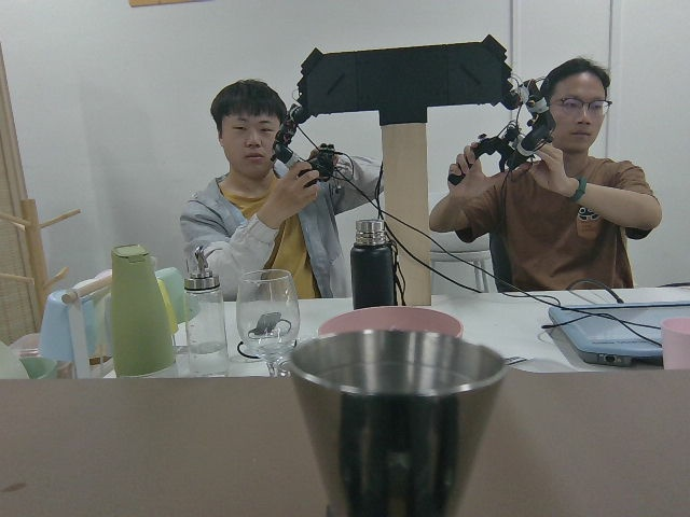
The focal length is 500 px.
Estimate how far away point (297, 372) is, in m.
0.218
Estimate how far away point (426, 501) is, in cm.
19.8
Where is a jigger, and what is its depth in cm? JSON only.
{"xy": [396, 403], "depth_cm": 18.3}
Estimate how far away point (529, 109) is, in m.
1.111
